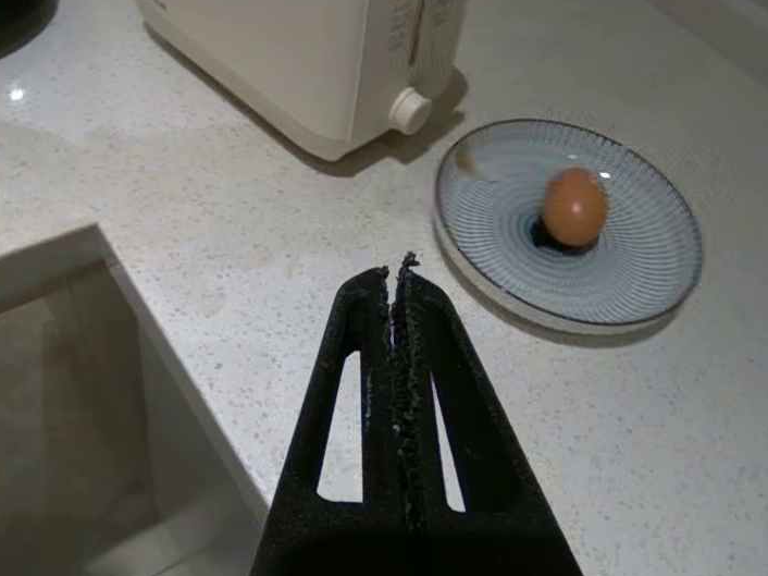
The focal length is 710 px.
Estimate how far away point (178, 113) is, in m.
0.514
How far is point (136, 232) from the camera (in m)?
0.448
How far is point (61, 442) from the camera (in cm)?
124.7
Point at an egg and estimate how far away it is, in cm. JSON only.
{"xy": [577, 201], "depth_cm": 45.0}
